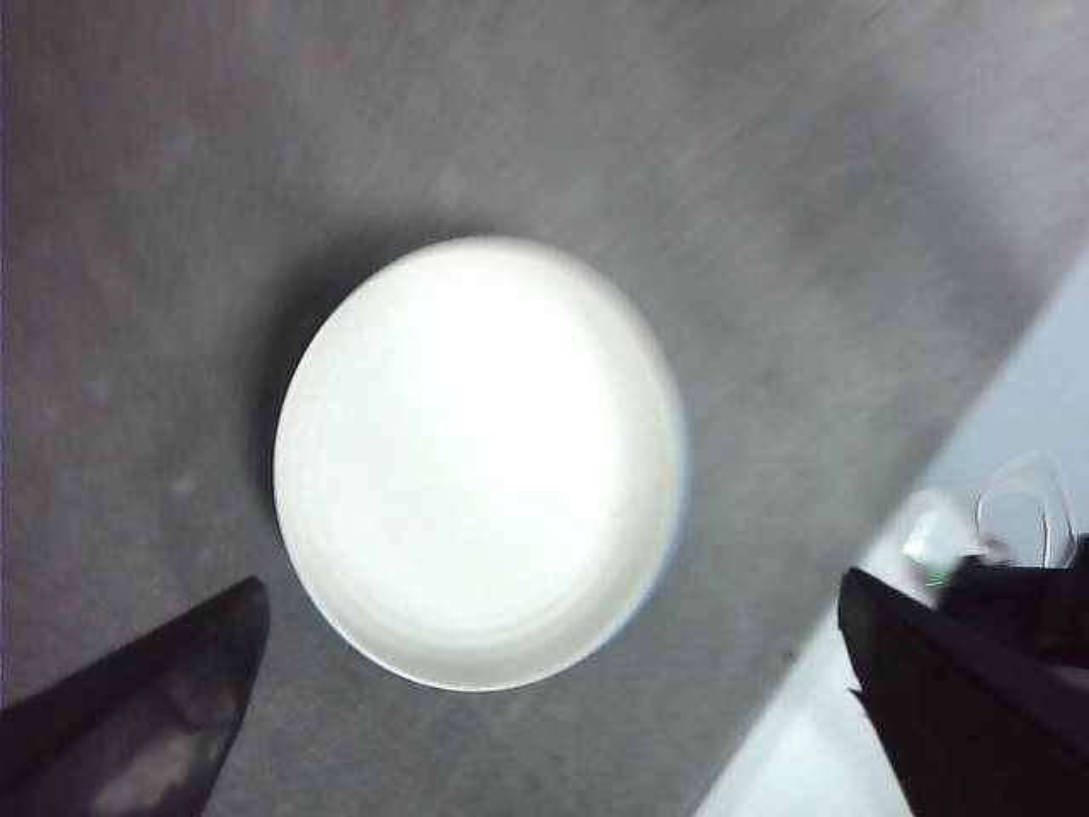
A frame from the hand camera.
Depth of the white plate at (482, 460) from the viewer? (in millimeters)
373 mm from the camera.

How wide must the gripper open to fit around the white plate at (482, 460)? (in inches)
That'd be about 8.1 in.

